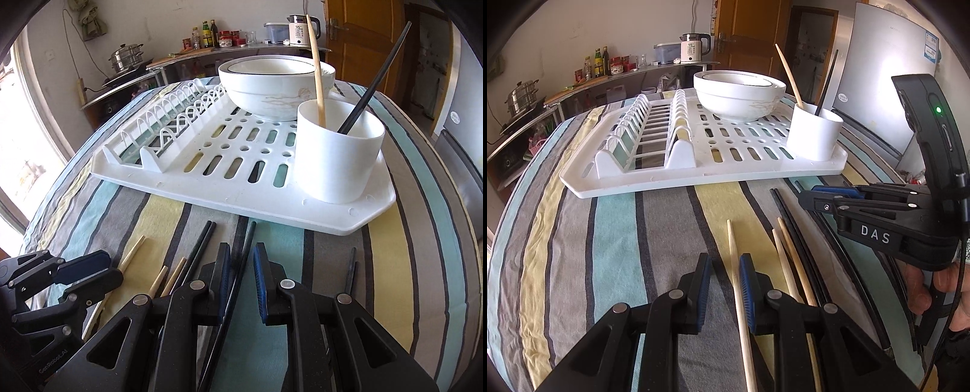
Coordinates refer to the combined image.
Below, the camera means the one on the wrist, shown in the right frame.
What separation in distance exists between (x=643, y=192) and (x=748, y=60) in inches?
65.74

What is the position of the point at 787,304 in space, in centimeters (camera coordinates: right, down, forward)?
(2.6, 4.0, 6.9)

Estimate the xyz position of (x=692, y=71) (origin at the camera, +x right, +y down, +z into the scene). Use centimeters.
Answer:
(-28.4, -116.8, 121.1)

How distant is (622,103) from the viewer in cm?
36.3

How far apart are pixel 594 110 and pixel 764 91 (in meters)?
0.438

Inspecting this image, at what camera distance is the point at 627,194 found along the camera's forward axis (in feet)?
0.544

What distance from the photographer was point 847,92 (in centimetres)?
67.9

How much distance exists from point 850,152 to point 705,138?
0.271m

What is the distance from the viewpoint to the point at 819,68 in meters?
2.515

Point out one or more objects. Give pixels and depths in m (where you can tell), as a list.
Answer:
- white drying rack (656,181): 0.162 m
- striped tablecloth (614,241): 0.132 m
- wooden chopstick (740,305)

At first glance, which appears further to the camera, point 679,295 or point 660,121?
point 660,121

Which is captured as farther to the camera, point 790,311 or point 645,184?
point 645,184

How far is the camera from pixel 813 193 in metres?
0.153

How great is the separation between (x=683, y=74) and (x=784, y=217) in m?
1.671

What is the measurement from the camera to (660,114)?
0.292 meters

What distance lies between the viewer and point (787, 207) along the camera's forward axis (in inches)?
6.72

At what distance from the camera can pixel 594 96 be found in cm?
93.0

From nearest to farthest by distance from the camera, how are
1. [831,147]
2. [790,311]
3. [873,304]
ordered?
[790,311] → [873,304] → [831,147]
